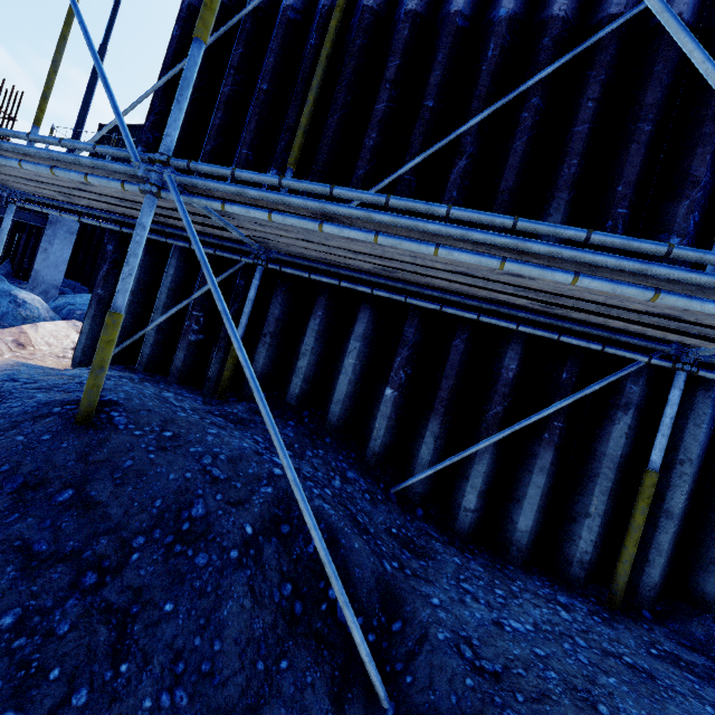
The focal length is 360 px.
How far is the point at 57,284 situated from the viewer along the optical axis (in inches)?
506

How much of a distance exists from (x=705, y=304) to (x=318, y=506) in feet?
7.98

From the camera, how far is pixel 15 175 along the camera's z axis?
405 centimetres

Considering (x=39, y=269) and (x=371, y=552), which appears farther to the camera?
(x=39, y=269)

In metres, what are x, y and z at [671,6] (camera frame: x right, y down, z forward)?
(2.86, -3.20, 3.25)

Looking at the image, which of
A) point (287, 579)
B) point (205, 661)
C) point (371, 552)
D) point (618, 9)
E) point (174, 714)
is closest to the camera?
point (174, 714)

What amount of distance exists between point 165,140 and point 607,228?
12.0 feet

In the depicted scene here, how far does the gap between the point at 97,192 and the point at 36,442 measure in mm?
2743

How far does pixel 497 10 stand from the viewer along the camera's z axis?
3654 millimetres

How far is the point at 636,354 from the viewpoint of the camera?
298 centimetres

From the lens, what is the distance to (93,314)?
4590 mm

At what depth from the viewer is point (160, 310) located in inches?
171

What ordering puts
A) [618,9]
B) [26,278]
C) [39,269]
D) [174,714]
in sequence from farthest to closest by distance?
[26,278]
[39,269]
[618,9]
[174,714]

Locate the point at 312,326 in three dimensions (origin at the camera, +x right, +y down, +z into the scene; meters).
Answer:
(-0.49, -0.33, 3.84)

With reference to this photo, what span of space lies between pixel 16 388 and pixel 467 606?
3656mm

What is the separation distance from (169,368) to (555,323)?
4.28 m

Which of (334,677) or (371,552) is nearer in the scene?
(334,677)

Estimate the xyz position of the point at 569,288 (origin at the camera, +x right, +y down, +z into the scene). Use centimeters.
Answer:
(143, -46, 242)

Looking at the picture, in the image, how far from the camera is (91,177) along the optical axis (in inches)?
102

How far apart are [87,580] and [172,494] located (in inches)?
21.5

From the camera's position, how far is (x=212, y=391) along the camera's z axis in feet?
13.4

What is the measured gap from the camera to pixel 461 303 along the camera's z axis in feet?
11.5

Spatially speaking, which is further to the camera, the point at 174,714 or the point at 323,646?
the point at 323,646
